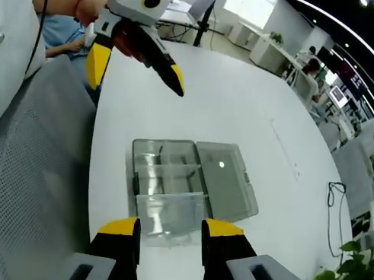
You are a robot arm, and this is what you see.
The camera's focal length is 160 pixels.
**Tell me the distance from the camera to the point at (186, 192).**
291 mm

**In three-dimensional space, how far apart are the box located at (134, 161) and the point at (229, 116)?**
330 mm

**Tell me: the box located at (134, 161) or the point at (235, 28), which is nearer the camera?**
the box located at (134, 161)

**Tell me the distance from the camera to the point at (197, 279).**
200 mm

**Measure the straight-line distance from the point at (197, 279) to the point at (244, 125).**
425 mm

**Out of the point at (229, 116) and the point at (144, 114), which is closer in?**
the point at (144, 114)

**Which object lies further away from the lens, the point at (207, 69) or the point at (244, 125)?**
the point at (207, 69)

